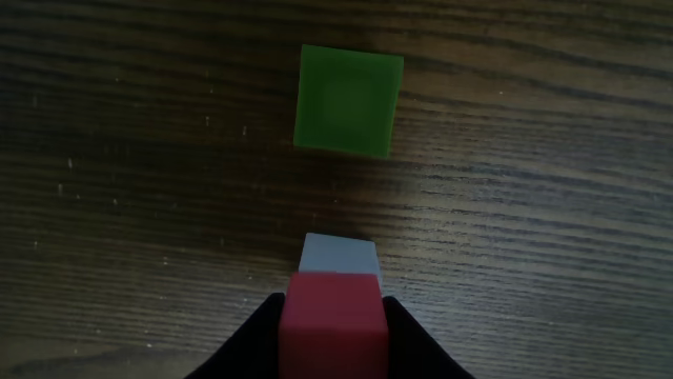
Question: Compared to 0.01 m, is the smaller green cube @ (349, 79) wider?
A) Yes
B) No
Answer: A)

